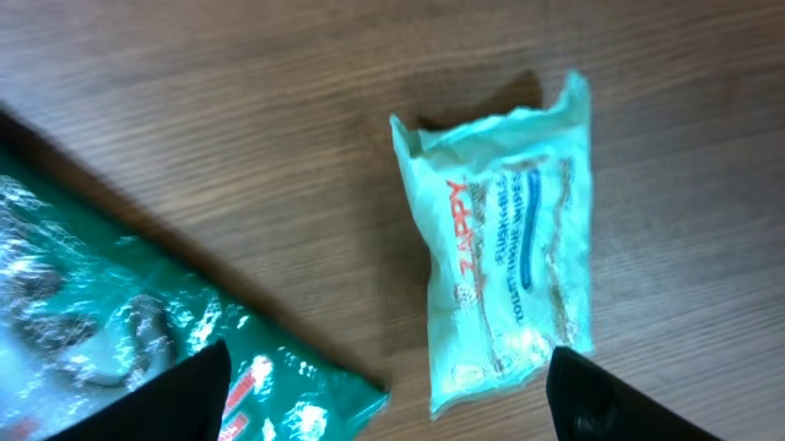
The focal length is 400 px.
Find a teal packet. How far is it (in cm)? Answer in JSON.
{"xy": [497, 172], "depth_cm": 13.2}
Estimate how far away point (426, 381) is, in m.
0.194
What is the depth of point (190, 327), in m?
0.155
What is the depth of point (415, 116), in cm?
15.7
